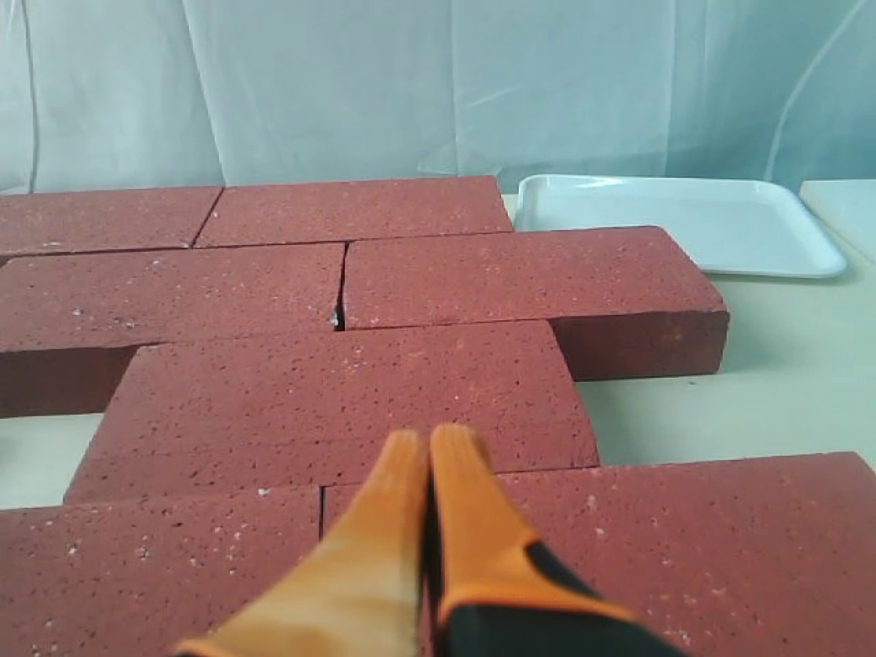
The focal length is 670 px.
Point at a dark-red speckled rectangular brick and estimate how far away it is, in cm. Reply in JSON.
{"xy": [284, 409], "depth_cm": 33.7}
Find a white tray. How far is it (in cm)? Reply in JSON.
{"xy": [737, 226], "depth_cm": 61.8}
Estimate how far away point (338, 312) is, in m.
0.42
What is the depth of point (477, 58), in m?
0.67
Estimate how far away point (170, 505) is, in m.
0.28
